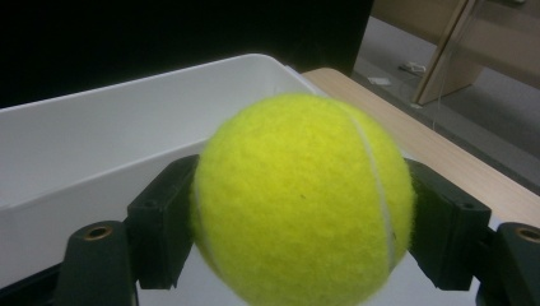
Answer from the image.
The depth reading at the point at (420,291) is 209 millimeters.
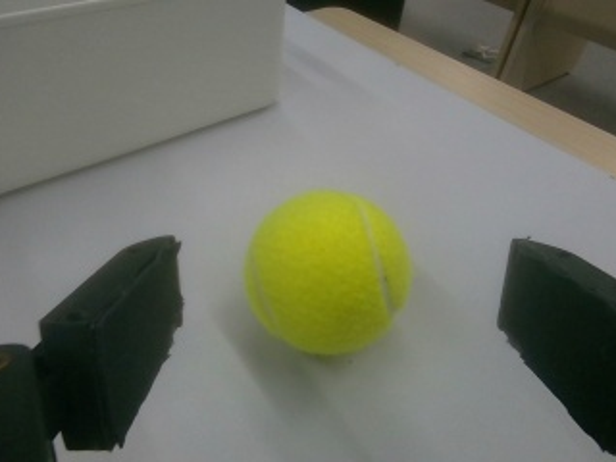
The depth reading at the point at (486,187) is 269 millimeters.
